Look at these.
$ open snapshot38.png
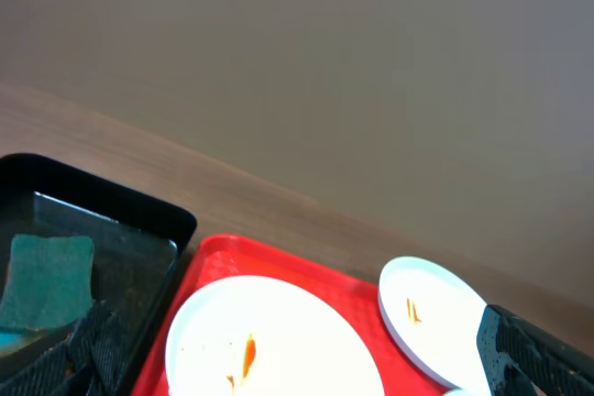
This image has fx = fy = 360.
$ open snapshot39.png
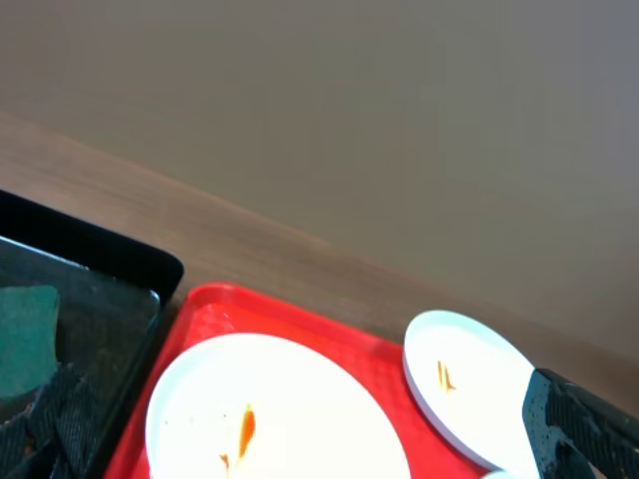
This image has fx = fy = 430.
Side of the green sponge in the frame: left.
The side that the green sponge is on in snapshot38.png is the left.
